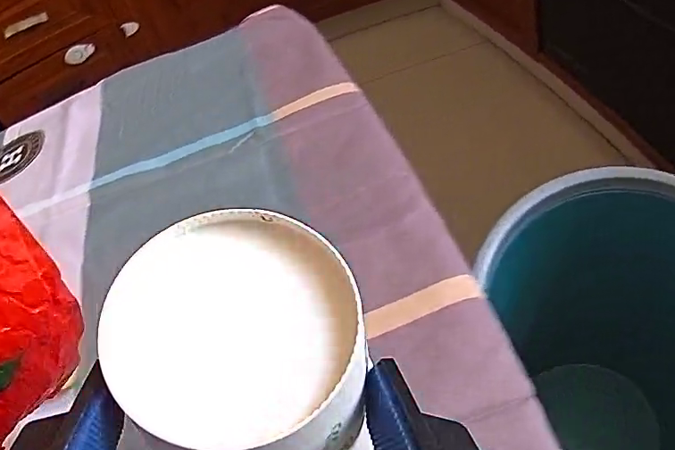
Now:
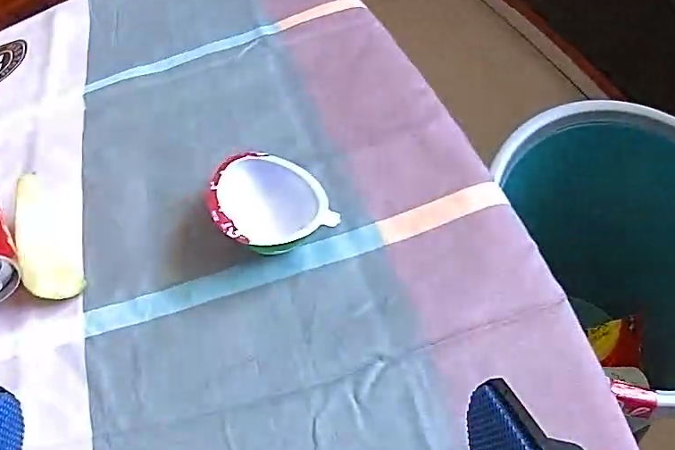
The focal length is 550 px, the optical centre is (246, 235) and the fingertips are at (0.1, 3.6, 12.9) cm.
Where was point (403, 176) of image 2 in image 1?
[377, 271]
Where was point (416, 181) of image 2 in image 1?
[390, 277]
